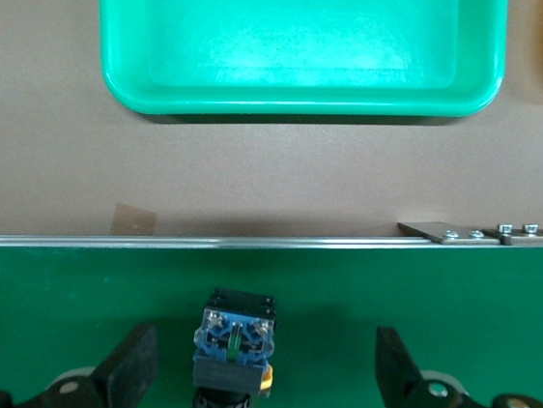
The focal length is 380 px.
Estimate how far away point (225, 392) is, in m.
0.15
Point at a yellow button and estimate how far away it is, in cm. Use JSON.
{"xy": [231, 354], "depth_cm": 14.3}
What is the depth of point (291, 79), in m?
0.26
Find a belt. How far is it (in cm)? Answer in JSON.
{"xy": [417, 295], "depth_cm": 19.9}
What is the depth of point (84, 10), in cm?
24.7
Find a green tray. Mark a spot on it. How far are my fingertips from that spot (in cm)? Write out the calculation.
Where the fingertips would meet: at (269, 336), depth ≈ 16.4 cm
Green tray: at (301, 102), depth ≈ 23.2 cm
Forward = object depth - fingertip depth = 23.2 - 16.4 = 6.8 cm
Right of the fingertips ≈ 1.6 cm
Down from the fingertips ≈ -12.0 cm
Total distance = sqrt(forward^2 + right^2 + down^2) = sqrt(6.8^2 + 1.6^2 + (-12.0)^2) = 13.9 cm
